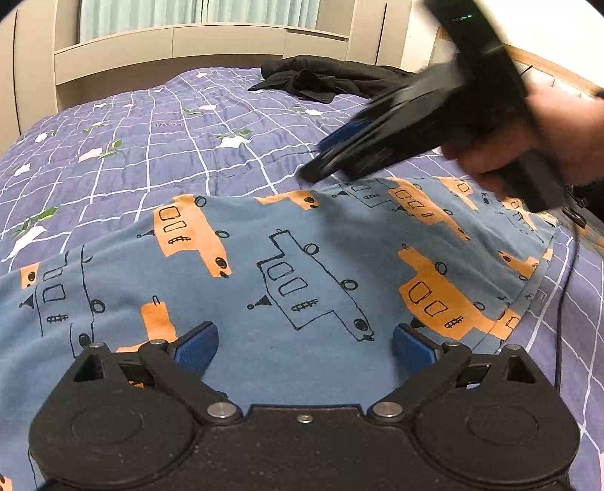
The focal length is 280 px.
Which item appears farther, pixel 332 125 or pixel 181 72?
pixel 181 72

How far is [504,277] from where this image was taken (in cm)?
18.9

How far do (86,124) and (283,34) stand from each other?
1371 mm

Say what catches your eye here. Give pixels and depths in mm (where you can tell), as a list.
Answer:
- pants (287, 264): 178 mm
- beige headboard (189, 49): 1098 mm
- cable (559, 314)
- purple quilt (151, 144): 339 mm
- black garment (321, 81): 636 mm

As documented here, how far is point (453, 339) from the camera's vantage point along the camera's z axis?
0.465 feet

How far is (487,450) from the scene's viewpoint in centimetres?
4.0

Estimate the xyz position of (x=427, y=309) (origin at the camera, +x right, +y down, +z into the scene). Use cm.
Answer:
(7.3, 2.8, 15.7)

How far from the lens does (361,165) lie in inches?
6.03

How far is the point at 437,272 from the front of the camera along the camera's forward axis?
0.586 ft

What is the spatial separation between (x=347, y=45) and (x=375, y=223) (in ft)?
6.279

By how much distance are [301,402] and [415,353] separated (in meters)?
0.055

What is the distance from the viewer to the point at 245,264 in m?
0.173

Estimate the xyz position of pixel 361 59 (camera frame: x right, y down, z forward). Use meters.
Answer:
(0.389, -1.420, 1.584)

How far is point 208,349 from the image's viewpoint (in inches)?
4.81

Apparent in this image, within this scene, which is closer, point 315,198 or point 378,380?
point 378,380

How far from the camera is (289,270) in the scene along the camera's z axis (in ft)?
0.573

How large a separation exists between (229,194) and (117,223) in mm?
107

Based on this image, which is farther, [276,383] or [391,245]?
[391,245]
